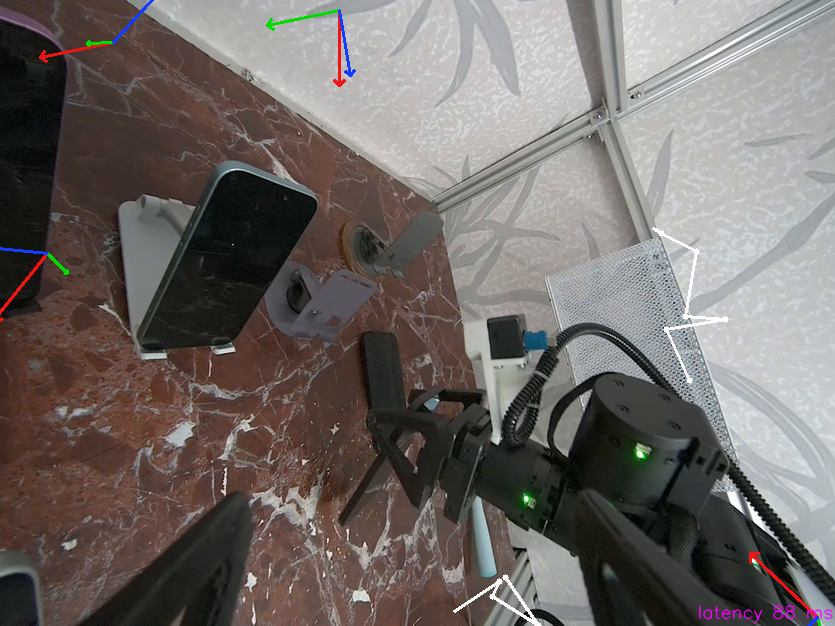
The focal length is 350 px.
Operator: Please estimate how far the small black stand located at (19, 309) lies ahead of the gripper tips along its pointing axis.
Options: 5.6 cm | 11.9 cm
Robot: 11.9 cm
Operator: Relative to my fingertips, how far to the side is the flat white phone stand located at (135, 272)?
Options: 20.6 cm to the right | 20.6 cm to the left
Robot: 20.6 cm to the left
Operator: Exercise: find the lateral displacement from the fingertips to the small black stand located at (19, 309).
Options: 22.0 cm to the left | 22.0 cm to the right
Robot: 22.0 cm to the left
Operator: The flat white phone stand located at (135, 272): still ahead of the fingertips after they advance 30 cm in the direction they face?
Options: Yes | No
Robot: No
